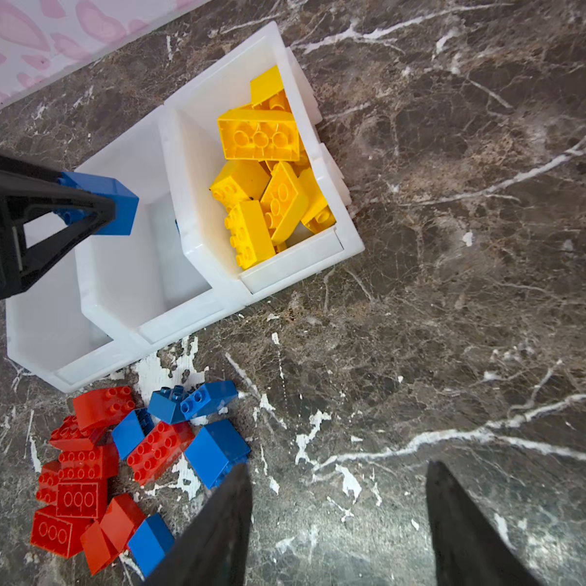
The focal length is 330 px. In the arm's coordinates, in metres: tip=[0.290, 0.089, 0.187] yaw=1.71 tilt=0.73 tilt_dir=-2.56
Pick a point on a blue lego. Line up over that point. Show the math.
Blue lego: at (217, 450)
Going straight down, the gripper lands at: (417, 403)
Error right in the image ~ -0.165 m
Error up in the image ~ -0.041 m
Image right, in the arm's axes = (cos(yaw), sin(yaw)) = (cos(1.71), sin(1.71)) = (-0.139, 0.990)
Image up, in the arm's axes = (-sin(yaw), cos(yaw)) = (-0.990, -0.139)
Move = error right * image right + error up * image up = -0.165 * (-0.139, 0.990) + (-0.041) * (-0.990, -0.139) = (0.064, -0.158) m
New position = tip + move = (0.290, 0.089) + (0.064, -0.158) = (0.354, -0.069) m
Length of the move = sqrt(0.064**2 + (-0.158)**2) = 0.170 m
Lined up to begin with (within 0.02 m)? 0.170 >= 0.02, so no
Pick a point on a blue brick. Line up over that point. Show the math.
Blue brick: at (213, 395)
Going straight down, the gripper lands at: (417, 403)
Error right in the image ~ -0.170 m
Error up in the image ~ 0.002 m
Image right, in the arm's axes = (cos(yaw), sin(yaw)) = (cos(1.71), sin(1.71)) = (-0.139, 0.990)
Image up, in the arm's axes = (-sin(yaw), cos(yaw)) = (-0.990, -0.139)
Move = error right * image right + error up * image up = -0.170 * (-0.139, 0.990) + 0.002 * (-0.990, -0.139) = (0.022, -0.169) m
New position = tip + move = (0.290, 0.089) + (0.022, -0.169) = (0.312, -0.080) m
Length of the move = sqrt(0.022**2 + (-0.169)**2) = 0.170 m
Lined up to begin with (within 0.02 m)? 0.170 >= 0.02, so no
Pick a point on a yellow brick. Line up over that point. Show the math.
Yellow brick: at (249, 240)
Going straight down, the gripper lands at: (417, 403)
Error right in the image ~ -0.123 m
Error up in the image ~ 0.120 m
Image right, in the arm's axes = (cos(yaw), sin(yaw)) = (cos(1.71), sin(1.71)) = (-0.139, 0.990)
Image up, in the arm's axes = (-sin(yaw), cos(yaw)) = (-0.990, -0.139)
Move = error right * image right + error up * image up = -0.123 * (-0.139, 0.990) + 0.120 * (-0.990, -0.139) = (-0.102, -0.138) m
New position = tip + move = (0.290, 0.089) + (-0.102, -0.138) = (0.188, -0.049) m
Length of the move = sqrt((-0.102)**2 + (-0.138)**2) = 0.172 m
Lined up to begin with (within 0.02 m)? 0.172 >= 0.02, so no
